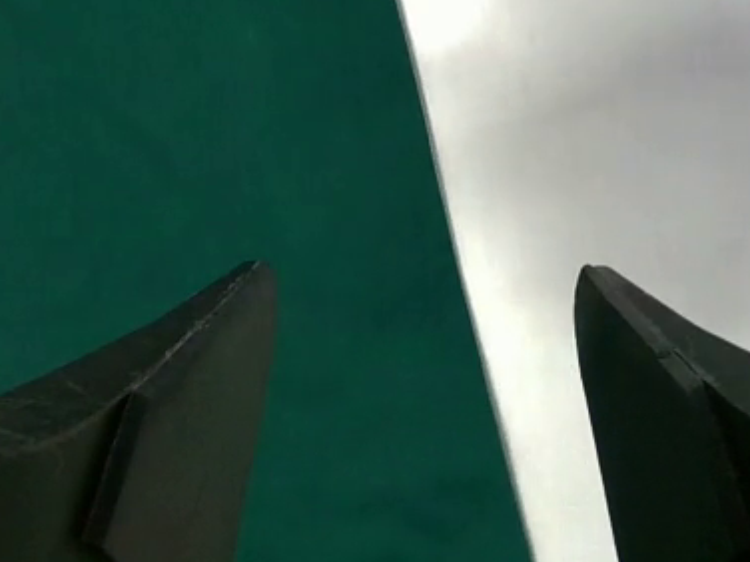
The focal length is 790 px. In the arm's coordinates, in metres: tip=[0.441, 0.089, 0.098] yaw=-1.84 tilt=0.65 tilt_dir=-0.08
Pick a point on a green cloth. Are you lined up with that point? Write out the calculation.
Green cloth: at (102, 64)
Spot straight below the gripper: (455, 170)
Error right in the picture ≈ -0.106 m
Error up in the picture ≈ 0.030 m
Picture right, in the arm's axes = (cos(yaw), sin(yaw)) = (cos(-1.84), sin(-1.84)) = (-0.266, -0.964)
Picture up, in the arm's axes = (-sin(yaw), cos(yaw)) = (0.964, -0.266)
Move = error right × picture right + error up × picture up = -0.106 × (-0.266, -0.964) + 0.030 × (0.964, -0.266) = (0.057, 0.094) m
New position = tip + move = (0.441, 0.089) + (0.057, 0.094) = (0.498, 0.183) m
Length of the move = √(0.057² + 0.094²) = 0.110 m
Lined up (within 0.02 m)? 0.110 ≥ 0.02, so no
